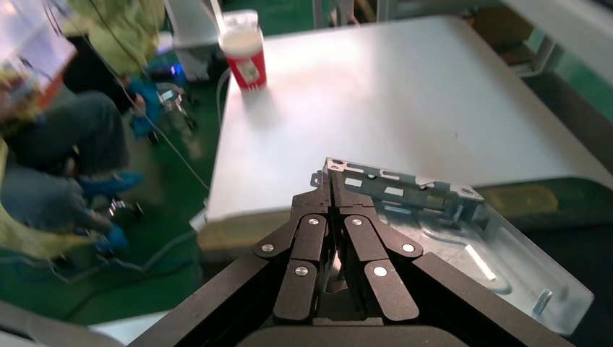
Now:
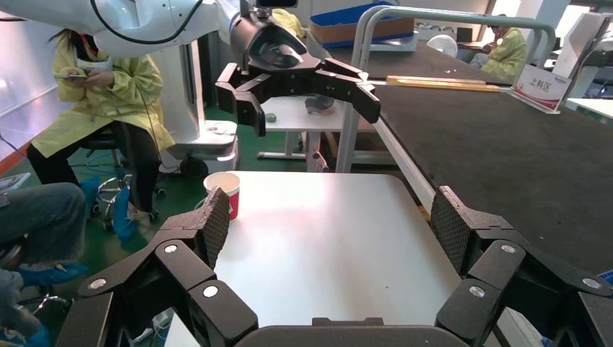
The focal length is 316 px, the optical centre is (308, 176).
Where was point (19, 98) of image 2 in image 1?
[33, 24]
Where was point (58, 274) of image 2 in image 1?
[118, 184]
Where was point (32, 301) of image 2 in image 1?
[104, 207]
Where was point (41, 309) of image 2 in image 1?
[113, 216]
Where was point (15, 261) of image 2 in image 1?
[73, 172]
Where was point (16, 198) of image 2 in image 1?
[51, 113]
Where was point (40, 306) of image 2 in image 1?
[110, 210]
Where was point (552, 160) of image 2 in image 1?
out of view
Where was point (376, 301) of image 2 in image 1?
[446, 149]
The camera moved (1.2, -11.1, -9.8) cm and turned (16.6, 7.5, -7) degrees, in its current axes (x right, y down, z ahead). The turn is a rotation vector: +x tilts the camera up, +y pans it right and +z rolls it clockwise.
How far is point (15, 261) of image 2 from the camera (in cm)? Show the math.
Same point in image 1: (73, 172)
Lens distortion: small
With the camera's turn undone = (73, 172) rotated by (-16.6, -7.5, 7) degrees = (-10, 234)
Shift in y = 234 - 261 = -27 px
Pixels from centre = 234 - 176 = 58 px
Depth = (focal length * move down - pixels from centre * move ahead) / shift = (316 * (-11.1) - 58 * (-9.8)) / (-27) = (-3507.6 - (-568.4)) / (-27) = -2939.2 / (-27) = 108.9 cm
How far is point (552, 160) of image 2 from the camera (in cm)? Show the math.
Same point in image 1: out of view, so can't triangulate
Depth: about 65.7 cm
